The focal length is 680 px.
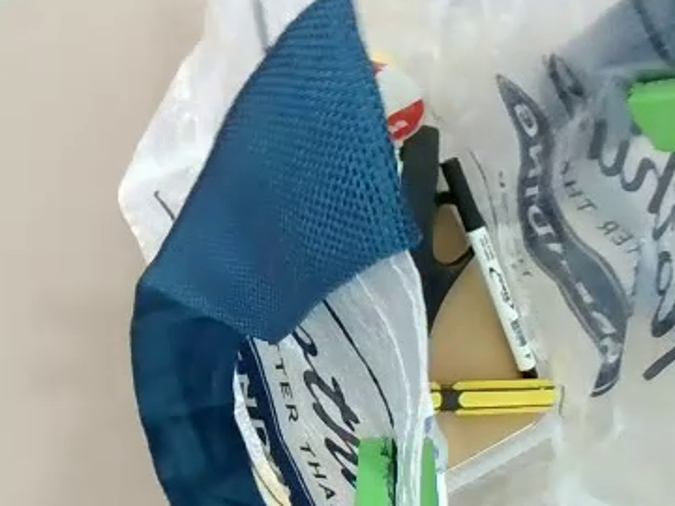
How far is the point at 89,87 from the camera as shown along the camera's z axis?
36.9cm

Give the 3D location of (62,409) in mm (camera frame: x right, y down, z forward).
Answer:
(-153, 82, 348)

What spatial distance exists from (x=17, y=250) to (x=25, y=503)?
141 millimetres

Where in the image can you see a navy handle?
[289, 180]

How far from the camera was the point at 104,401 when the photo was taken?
1.154 feet

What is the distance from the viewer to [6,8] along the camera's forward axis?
367mm

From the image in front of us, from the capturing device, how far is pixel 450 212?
1.271 feet

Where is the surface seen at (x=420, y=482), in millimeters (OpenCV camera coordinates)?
(15, 43, 123)

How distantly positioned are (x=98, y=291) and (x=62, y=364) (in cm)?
4.5

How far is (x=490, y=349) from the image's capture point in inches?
15.05

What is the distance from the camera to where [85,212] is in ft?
1.187

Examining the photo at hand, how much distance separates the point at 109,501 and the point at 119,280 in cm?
12.2

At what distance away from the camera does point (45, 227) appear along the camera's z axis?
358mm

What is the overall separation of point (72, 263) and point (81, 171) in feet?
0.168

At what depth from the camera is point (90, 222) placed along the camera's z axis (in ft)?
1.186
